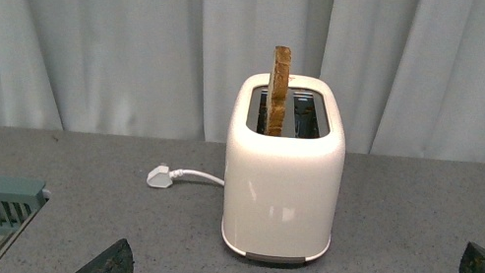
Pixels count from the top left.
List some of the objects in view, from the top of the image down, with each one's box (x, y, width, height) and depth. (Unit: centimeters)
- brown bread slice: [266, 46, 25, 90]; 39.1 cm
- white toaster: [221, 74, 124, 189]; 41.5 cm

